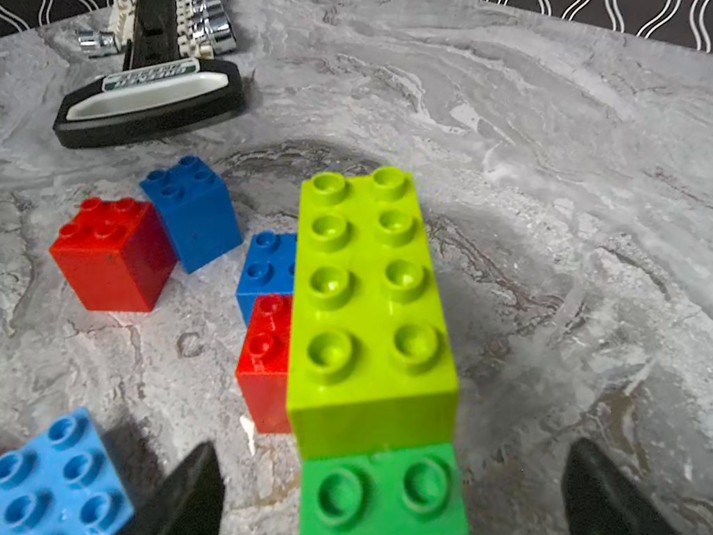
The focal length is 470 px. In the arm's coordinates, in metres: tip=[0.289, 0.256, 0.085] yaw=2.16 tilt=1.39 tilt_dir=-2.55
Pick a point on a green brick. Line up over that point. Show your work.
Green brick: pixel (373, 383)
Spot straight below the gripper: (399, 471)
Error right in the image ~ -0.005 m
Error up in the image ~ 0.006 m
Image right, in the arm's axes = (cos(yaw), sin(yaw)) = (cos(2.16), sin(2.16)) = (-0.556, 0.831)
Image up, in the arm's axes = (-sin(yaw), cos(yaw)) = (-0.831, -0.556)
Move = error right * image right + error up * image up = -0.005 * (-0.556, 0.831) + 0.006 * (-0.831, -0.556) = (-0.002, -0.007) m
New position = tip + move = (0.289, 0.256) + (-0.002, -0.007) = (0.287, 0.249) m
Length of the move = sqrt((-0.002)**2 + (-0.007)**2) = 0.007 m
Lined up before the move (within 0.02 m)? 0.007 < 0.02, so yes
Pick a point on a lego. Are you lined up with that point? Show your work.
Lego: pixel (58, 499)
Spot straight below the gripper: (399, 471)
Error right in the image ~ -0.106 m
Error up in the image ~ 0.018 m (measured in the arm's xy plane; from this camera angle, the point appears below the landing spot)
Image right, in the arm's axes = (cos(yaw), sin(yaw)) = (cos(2.16), sin(2.16)) = (-0.556, 0.831)
Image up, in the arm's axes = (-sin(yaw), cos(yaw)) = (-0.831, -0.556)
Move = error right * image right + error up * image up = -0.106 * (-0.556, 0.831) + 0.018 * (-0.831, -0.556) = (0.044, -0.098) m
New position = tip + move = (0.289, 0.256) + (0.044, -0.098) = (0.333, 0.158) m
Length of the move = sqrt(0.044**2 + (-0.098)**2) = 0.107 m
Lined up (within 0.02 m)? 0.107 >= 0.02, so no
